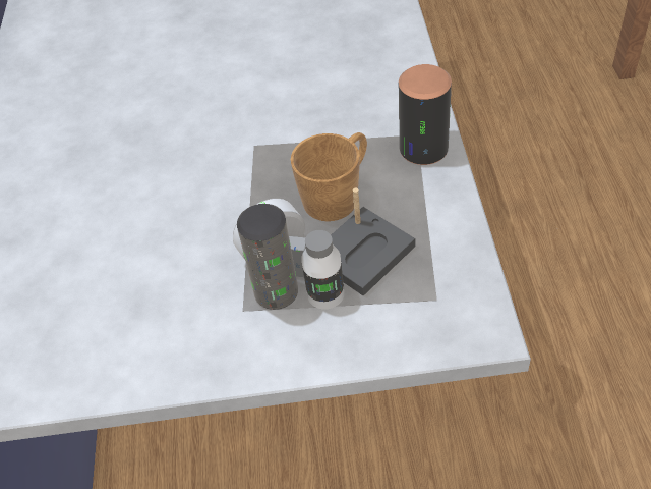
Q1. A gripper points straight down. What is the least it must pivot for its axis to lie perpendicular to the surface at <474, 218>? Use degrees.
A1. 0

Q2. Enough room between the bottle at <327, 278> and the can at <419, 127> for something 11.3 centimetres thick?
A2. Yes.

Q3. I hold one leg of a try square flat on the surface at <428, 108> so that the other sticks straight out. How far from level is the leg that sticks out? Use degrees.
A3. 0

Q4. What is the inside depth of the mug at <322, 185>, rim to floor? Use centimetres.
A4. 7.5

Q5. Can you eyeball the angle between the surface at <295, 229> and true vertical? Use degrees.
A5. 0

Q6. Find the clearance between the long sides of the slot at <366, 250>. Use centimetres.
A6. 2.9

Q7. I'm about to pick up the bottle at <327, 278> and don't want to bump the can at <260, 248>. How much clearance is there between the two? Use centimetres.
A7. 1.1

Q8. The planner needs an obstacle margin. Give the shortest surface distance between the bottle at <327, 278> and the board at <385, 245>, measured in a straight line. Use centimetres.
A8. 0.4

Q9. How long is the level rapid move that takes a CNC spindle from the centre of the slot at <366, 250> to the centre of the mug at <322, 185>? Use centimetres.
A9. 10.9

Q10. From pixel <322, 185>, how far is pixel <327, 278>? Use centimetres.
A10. 13.0

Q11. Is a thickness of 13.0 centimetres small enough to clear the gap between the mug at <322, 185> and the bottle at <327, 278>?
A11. No.

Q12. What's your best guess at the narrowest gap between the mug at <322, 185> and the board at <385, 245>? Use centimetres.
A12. 1.3

